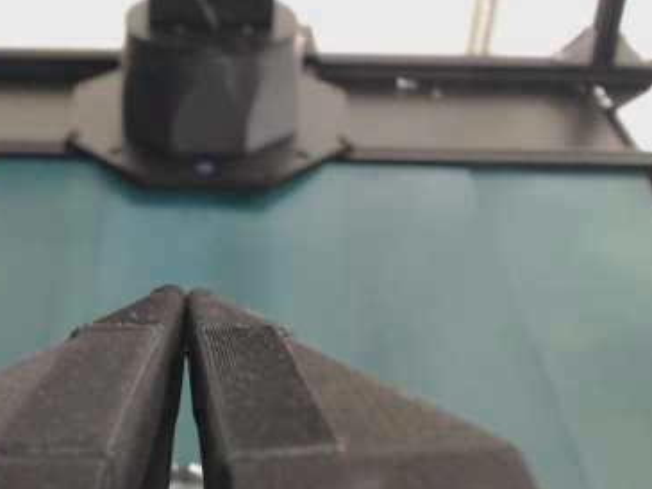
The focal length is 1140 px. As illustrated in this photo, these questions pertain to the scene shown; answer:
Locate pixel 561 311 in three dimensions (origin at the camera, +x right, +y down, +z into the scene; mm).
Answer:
(132, 38, 656)

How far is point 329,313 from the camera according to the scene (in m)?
0.61

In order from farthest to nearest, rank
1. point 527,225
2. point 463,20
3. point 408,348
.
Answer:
point 463,20
point 527,225
point 408,348

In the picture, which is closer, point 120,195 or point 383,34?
point 120,195

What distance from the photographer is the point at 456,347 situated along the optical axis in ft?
1.96

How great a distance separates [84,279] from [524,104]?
41.6 centimetres

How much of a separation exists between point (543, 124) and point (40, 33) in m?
0.46

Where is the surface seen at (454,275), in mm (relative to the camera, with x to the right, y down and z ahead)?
(73, 18, 661)

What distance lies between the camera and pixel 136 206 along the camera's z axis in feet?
2.30

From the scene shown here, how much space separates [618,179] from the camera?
827 mm

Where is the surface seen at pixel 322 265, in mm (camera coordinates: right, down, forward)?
(-2, 12, 656)

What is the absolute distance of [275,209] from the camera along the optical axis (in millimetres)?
711

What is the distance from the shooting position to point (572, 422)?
1.849 ft

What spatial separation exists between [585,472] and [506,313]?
0.13 meters

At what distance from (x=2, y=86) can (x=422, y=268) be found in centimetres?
37.6

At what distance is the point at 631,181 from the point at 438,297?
24.4 centimetres

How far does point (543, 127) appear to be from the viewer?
33.70 inches

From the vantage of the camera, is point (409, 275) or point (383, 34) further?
point (383, 34)

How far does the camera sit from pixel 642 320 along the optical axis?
0.66m

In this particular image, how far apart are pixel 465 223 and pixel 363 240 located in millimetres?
71

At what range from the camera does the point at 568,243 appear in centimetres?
72.9

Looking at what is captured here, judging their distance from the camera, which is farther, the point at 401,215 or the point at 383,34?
the point at 383,34

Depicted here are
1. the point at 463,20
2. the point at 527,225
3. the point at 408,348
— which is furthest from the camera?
the point at 463,20
